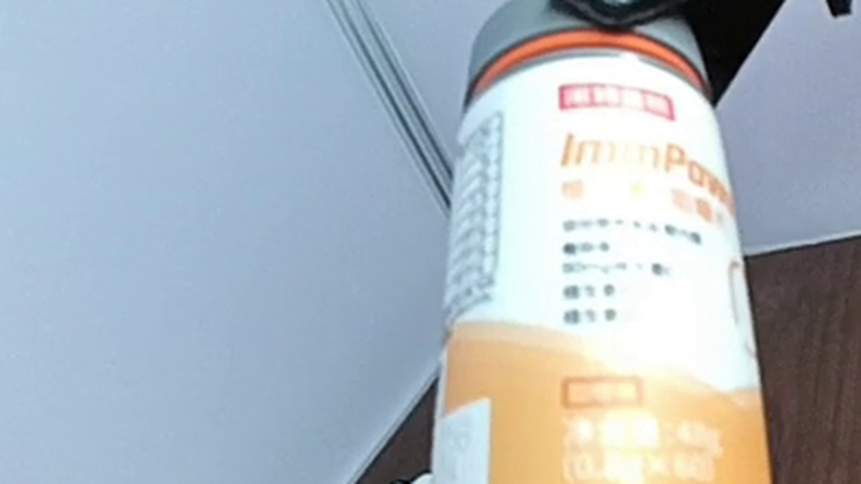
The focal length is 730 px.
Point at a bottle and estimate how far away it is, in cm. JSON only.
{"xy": [604, 465], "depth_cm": 8.8}
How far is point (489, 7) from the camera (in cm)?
83.1
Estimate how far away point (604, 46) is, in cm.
12.4
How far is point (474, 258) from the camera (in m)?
0.113
